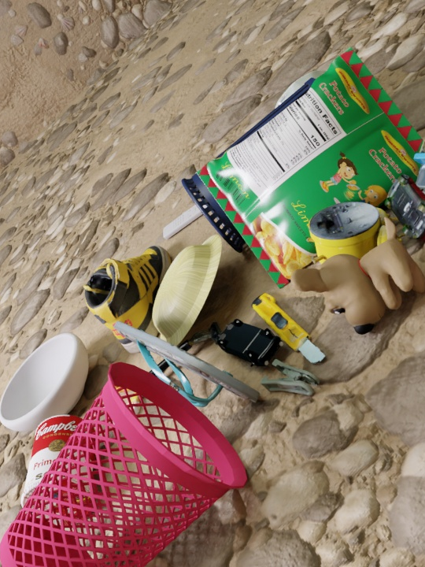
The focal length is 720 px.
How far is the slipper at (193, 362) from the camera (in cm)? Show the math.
Edges: (111, 325), (259, 400)
Actual size across the line of sight ≈ 20.7 cm
Size in the image = √((259 - 111)² + (400 - 325)²) = 166 px
Distance from the camera = focal length × actual size / size in the image = 720 × 20.7 / 166 = 89.8 cm
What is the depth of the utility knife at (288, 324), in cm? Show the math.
Edges: (257, 297), (320, 362)
Actual size across the line of sight ≈ 11.0 cm
Size in the image = √((320 - 257)² + (362 - 297)²) = 91 px
Distance from the camera = focal length × actual size / size in the image = 720 × 11.0 / 91 = 87.0 cm
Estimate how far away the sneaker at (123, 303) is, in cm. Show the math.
Edges: (132, 256), (132, 353)
Actual size across the line of sight ≈ 15.5 cm
Size in the image = 353 - 256 = 97 px
Distance from the camera = focal length × actual size / size in the image = 720 × 15.5 / 97 = 115.1 cm
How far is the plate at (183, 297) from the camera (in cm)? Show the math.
Edges: (215, 235), (162, 339)
Actual size across the line of sight ≈ 16.8 cm
Size in the image = √((215 - 162)² + (339 - 235)²) = 117 px
Distance from the camera = focal length × actual size / size in the image = 720 × 16.8 / 117 = 103.4 cm
